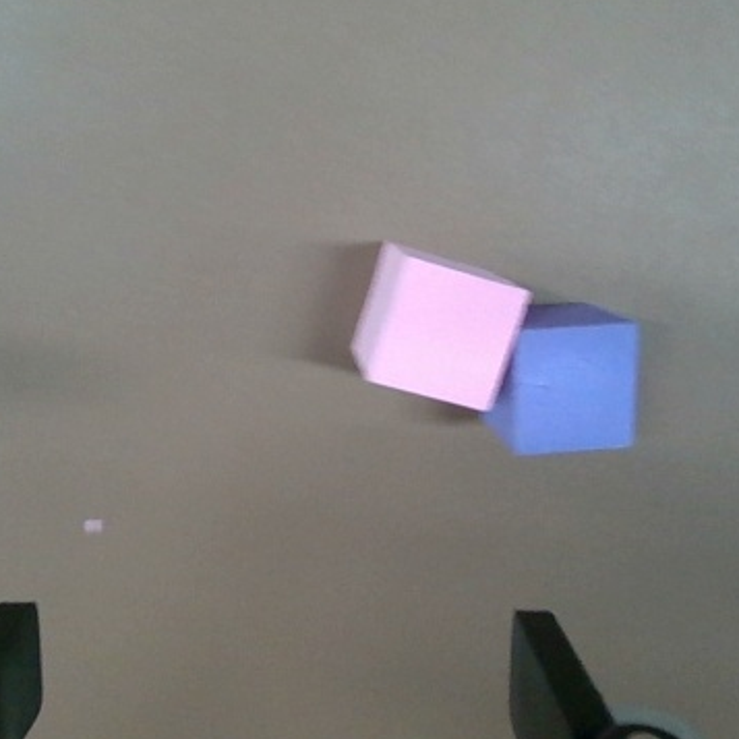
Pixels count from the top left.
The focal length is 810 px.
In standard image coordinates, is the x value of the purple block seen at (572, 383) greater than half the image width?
yes
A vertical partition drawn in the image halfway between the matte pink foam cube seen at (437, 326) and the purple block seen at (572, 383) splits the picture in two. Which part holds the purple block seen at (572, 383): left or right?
right
